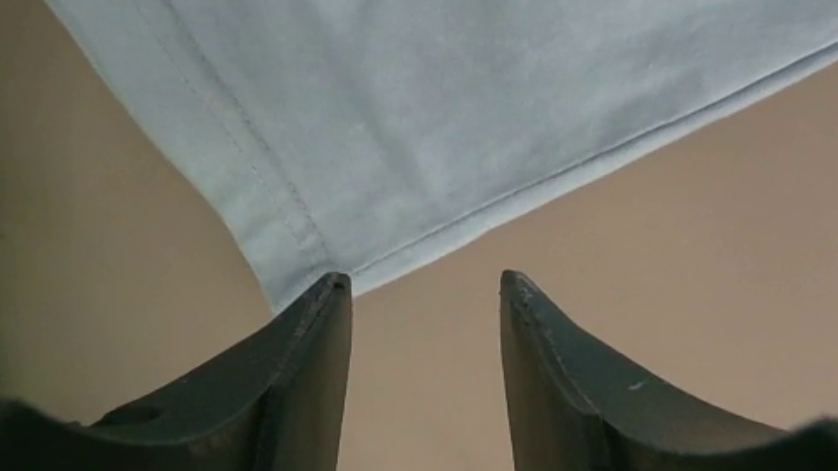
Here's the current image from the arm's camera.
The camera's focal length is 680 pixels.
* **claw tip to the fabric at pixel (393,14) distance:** 2.5 in.
